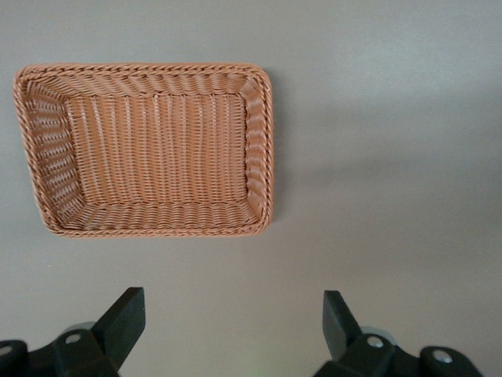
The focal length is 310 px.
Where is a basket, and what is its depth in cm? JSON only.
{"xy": [142, 149], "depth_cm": 48.2}
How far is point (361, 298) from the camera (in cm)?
57.7
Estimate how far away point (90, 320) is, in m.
0.57
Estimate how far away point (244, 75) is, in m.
0.41
